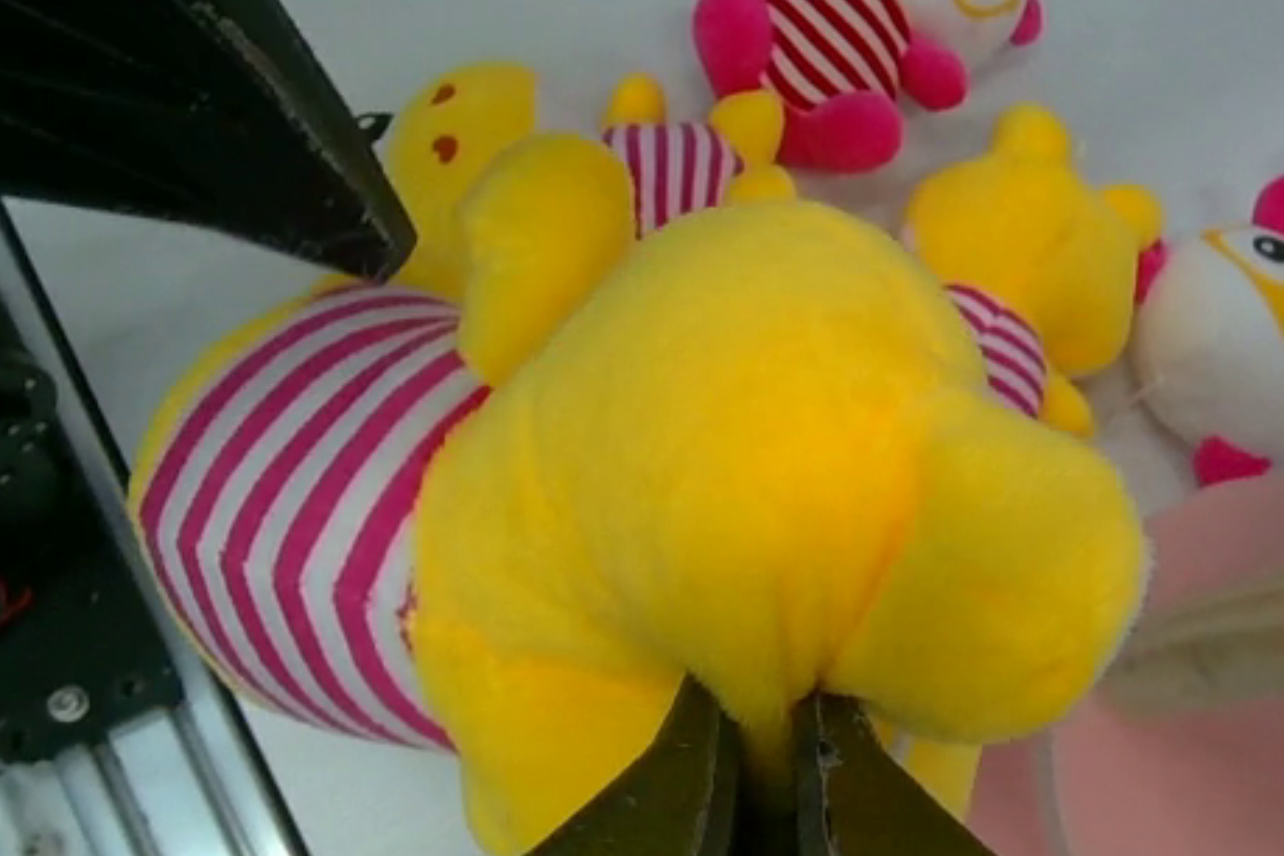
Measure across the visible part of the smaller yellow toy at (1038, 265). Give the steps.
Actual size ≈ 11.6 cm
Opposite edges: (929, 177), (1125, 335)
Apparent size = √((1125 - 929)² + (335 - 177)²) = 252 px
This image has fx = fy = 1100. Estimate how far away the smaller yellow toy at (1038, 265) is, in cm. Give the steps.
Distance from the camera = focal length × actual size / apparent size = 1100 × 11.6 / 252 = 50.6 cm
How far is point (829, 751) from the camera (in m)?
0.11
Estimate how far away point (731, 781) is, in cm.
10.0
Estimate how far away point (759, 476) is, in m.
0.12
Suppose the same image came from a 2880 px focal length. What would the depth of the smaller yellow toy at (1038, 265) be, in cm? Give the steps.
Distance from the camera = focal length × actual size / apparent size = 2880 × 11.6 / 252 = 132.6 cm
